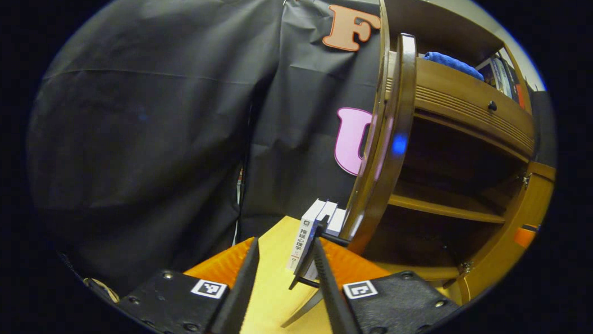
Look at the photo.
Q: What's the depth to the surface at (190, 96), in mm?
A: Approximately 355 mm.
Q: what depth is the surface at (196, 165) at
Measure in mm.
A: The depth is 441 mm.
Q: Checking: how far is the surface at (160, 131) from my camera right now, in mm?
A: 317 mm from the camera.
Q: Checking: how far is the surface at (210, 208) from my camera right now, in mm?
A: I'd say 587 mm.
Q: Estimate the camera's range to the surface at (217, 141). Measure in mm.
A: About 470 mm.
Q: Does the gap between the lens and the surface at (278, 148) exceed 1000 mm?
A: no
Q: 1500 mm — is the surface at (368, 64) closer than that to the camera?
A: yes
